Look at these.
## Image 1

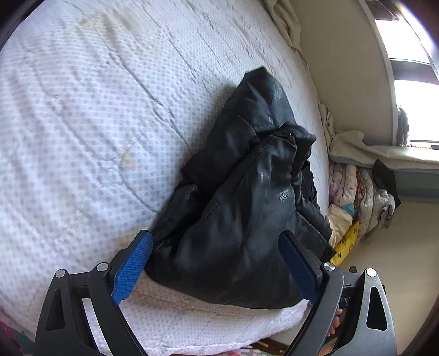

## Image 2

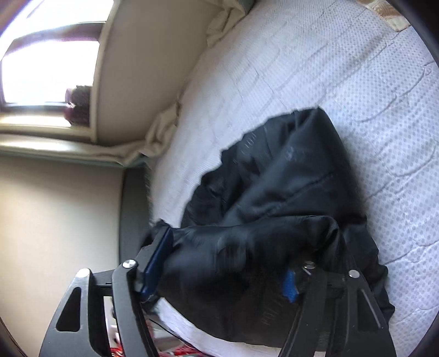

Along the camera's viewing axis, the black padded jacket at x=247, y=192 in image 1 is 4.7 inches out.
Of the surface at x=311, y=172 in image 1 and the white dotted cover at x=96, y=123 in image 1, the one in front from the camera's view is the white dotted cover at x=96, y=123 in image 1.
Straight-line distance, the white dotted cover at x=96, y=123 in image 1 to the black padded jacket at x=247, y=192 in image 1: 5.0 inches.
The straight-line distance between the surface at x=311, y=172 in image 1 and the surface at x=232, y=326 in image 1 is 17.4 inches.
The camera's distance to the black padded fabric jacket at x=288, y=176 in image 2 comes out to 5.7 inches.
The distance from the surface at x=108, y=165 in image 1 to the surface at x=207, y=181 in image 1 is 3.3 inches.
